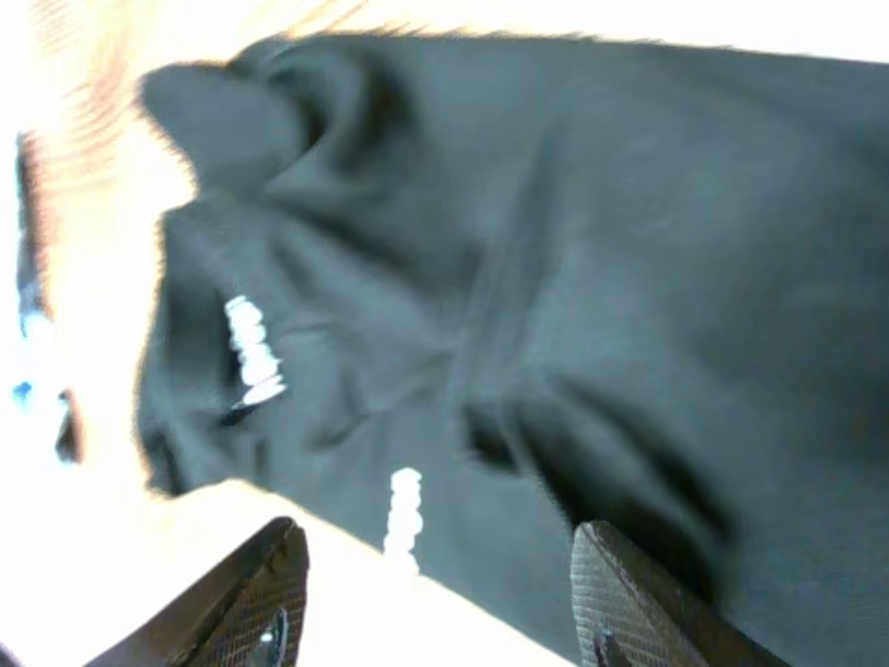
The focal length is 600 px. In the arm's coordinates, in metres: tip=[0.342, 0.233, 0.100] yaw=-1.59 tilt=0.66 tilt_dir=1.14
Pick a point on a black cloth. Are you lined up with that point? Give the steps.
Black cloth: pixel (634, 269)
Where the gripper would land if lowered straight down: (605, 427)
Offset right in the image ≈ 0.005 m
Offset up in the image ≈ 0.040 m
Image right, in the arm's axes = (cos(yaw), sin(yaw)) = (cos(-1.59), sin(-1.59)) = (-0.019, -1.000)
Image up, in the arm's axes = (-sin(yaw), cos(yaw)) = (1.000, -0.019)
Move = offset right × image right + offset up × image up = 0.005 × (-0.019, -1.000) + 0.040 × (1.000, -0.019) = (0.040, -0.006) m
Goal = tip + move = (0.342, 0.233) + (0.040, -0.006) = (0.382, 0.227) m
Distance to move = √(0.040² + (-0.006)²) = 0.040 m
Lined up (within 0.02 m)? 0.040 ≥ 0.02, so no
